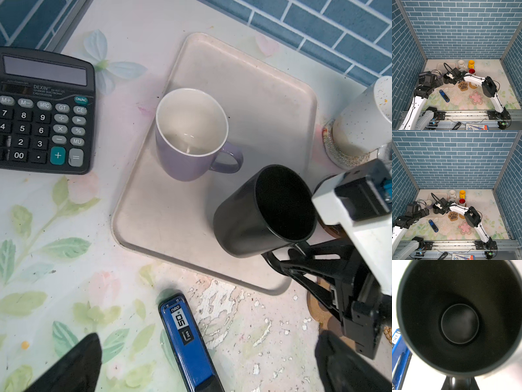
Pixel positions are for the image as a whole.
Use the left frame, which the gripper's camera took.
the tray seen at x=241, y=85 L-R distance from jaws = right: 6.8 centimeters
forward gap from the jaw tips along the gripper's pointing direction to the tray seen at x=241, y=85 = 40.1 centimeters
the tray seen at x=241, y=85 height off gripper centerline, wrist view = up: 10.3 centimeters
